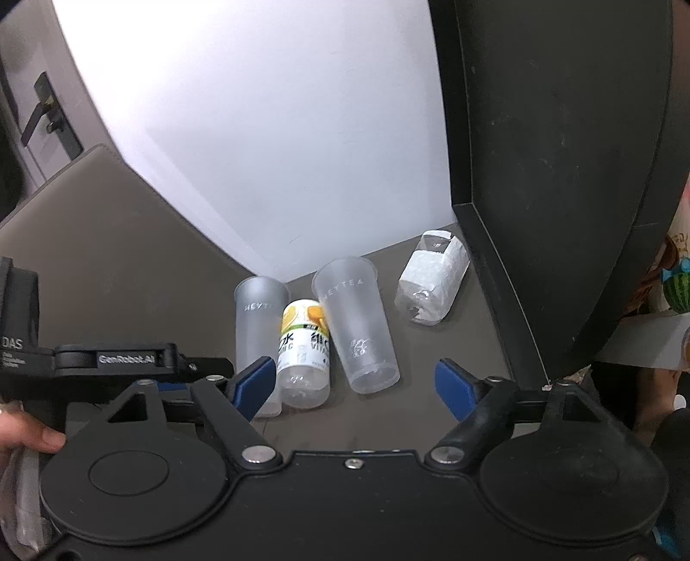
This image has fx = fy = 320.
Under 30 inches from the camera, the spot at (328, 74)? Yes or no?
Yes.
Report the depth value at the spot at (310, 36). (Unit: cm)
Estimated at 29.0 centimeters.
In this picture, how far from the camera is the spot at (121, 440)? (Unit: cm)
The depth is 5.1 centimeters.
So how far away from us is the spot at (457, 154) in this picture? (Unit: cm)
I'd say 38.4 centimeters.
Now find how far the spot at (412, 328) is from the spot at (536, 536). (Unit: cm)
It's about 34.9 centimeters.
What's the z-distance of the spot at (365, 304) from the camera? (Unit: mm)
Around 344 millimeters.
